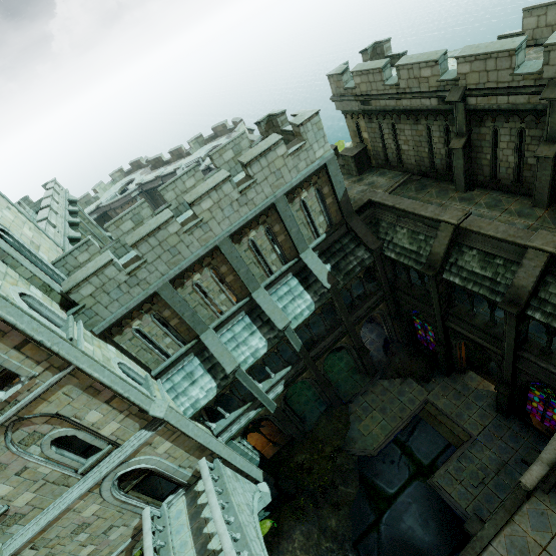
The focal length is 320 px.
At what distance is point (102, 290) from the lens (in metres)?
12.3

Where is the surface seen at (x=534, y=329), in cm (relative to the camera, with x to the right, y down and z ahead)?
(1183, 235, 1486)

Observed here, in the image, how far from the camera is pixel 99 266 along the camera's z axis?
11832 mm

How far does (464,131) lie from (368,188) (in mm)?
6119

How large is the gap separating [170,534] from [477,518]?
12257 mm

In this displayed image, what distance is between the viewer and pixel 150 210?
15274mm

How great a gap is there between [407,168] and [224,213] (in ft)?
38.1

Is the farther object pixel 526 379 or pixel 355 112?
pixel 355 112

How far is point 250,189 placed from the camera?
1370 cm

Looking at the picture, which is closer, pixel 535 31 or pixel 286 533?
pixel 535 31

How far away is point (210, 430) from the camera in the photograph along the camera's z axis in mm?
17310

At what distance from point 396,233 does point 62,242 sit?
1819 centimetres

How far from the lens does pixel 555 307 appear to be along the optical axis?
1147 cm

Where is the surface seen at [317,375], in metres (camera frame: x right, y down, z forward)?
(2.33, 5.81, 19.21)

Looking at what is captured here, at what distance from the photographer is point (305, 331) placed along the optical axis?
20.4 m

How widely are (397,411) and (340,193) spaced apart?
13.8 m

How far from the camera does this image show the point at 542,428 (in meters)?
16.2

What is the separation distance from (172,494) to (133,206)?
13821 mm

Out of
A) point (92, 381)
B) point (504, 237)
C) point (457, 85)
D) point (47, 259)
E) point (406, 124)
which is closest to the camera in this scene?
point (92, 381)

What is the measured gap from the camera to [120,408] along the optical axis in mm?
12119

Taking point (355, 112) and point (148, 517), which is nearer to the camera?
point (148, 517)

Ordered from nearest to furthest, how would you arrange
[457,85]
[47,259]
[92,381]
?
[92,381] → [457,85] → [47,259]

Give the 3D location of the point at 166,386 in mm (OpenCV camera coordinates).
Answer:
(-5375, 5215, 15451)
